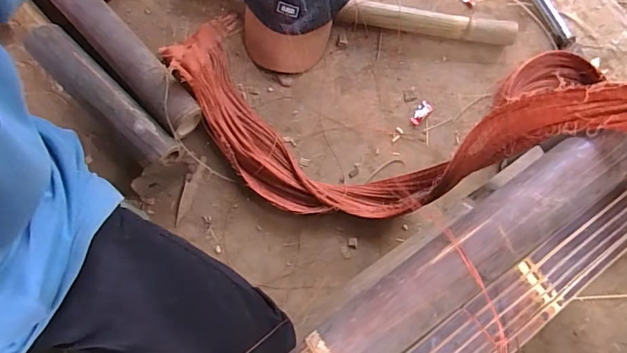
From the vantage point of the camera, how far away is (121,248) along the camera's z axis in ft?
1.65

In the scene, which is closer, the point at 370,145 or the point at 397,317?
the point at 397,317

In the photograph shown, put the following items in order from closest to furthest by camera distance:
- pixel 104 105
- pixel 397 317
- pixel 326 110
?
pixel 397 317
pixel 104 105
pixel 326 110

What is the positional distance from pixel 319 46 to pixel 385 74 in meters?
0.14

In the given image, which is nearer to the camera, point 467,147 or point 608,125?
point 608,125

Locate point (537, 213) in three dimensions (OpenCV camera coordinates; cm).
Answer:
(22.9, 3.8, 44.2)

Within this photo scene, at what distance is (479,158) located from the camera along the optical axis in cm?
64.7

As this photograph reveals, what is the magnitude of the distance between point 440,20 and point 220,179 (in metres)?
0.51

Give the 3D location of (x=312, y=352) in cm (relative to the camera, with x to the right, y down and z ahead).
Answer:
(-0.1, 17.2, 42.4)

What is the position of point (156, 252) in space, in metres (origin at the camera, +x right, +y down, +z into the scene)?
(-0.186, 0.090, 0.514)

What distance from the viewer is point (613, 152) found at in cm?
45.5

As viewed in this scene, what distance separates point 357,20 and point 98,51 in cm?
48.5

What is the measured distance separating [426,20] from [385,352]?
62.7 centimetres

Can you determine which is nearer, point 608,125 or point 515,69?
point 608,125

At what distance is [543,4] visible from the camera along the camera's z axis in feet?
2.85

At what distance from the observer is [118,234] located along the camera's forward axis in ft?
1.67

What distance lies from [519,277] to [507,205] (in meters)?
0.08

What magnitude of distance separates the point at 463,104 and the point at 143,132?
59.3 cm

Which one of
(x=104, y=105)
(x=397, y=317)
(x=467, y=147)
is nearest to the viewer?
(x=397, y=317)

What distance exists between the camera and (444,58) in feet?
2.83

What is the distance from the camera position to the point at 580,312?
2.555ft

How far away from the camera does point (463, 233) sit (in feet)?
1.48

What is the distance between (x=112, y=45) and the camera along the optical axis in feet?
2.54
